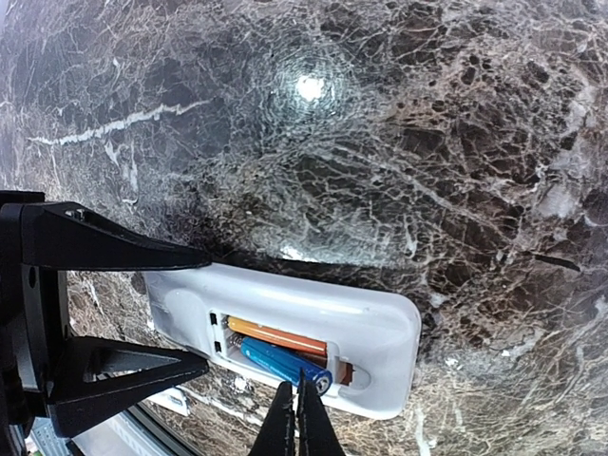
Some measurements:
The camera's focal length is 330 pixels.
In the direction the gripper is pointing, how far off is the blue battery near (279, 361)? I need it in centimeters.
1.7 centimeters

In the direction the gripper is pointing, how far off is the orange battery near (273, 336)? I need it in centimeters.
2.4 centimeters

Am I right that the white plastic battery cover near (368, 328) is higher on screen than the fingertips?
yes

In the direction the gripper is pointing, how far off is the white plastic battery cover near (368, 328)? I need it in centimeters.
1.2 centimeters

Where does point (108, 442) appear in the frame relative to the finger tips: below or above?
below

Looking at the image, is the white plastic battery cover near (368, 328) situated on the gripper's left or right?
right

